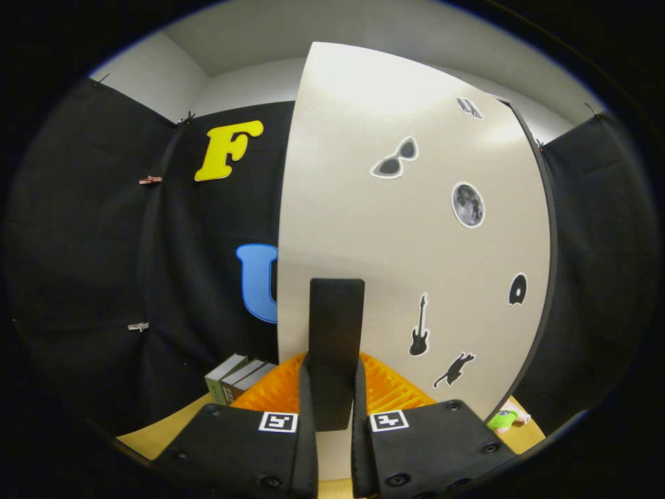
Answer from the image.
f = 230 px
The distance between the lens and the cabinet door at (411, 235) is 157 mm.
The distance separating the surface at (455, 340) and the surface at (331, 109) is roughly 257 mm.
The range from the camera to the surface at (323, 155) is 155 mm.
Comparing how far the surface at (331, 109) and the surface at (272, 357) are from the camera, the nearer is the surface at (331, 109).
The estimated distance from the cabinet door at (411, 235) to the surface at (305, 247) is 79 mm.
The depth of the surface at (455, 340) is 165 mm.
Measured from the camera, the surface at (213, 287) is 665 mm away.
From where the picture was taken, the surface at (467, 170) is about 161 mm away.
